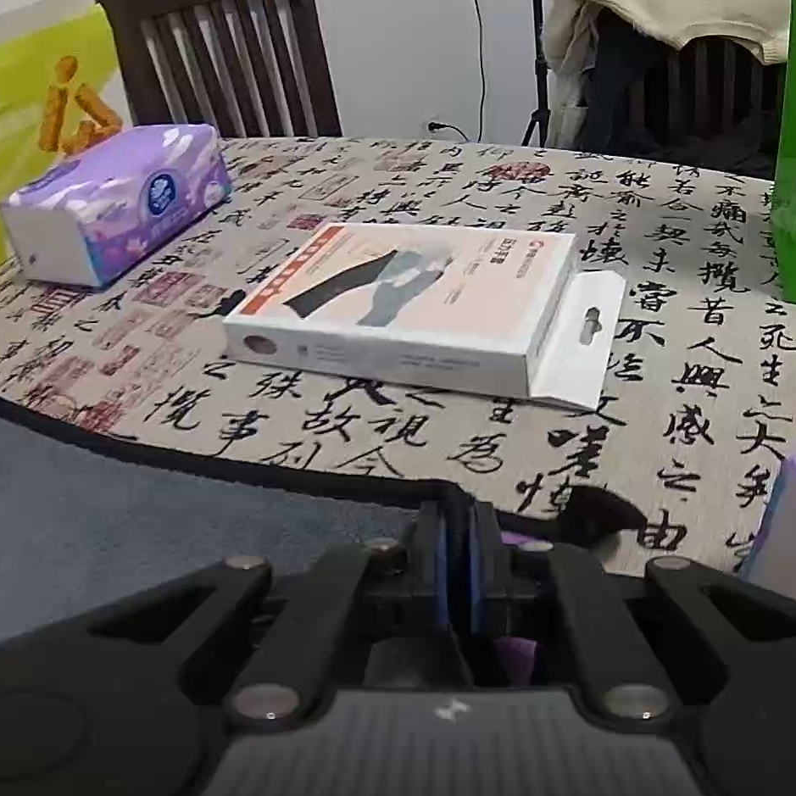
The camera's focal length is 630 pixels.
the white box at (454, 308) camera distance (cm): 24.2
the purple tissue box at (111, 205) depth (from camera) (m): 0.328
